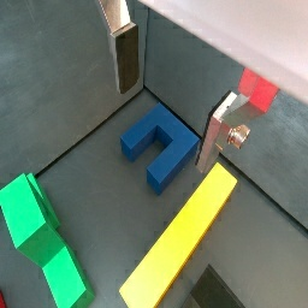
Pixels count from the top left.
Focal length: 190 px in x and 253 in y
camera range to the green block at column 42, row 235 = 195 millimeters
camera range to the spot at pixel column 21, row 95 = 306 millimeters
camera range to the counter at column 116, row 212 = 300 millimeters
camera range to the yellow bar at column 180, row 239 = 243 millimeters
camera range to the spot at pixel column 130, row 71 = 164 millimeters
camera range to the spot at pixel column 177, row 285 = 252 millimeters
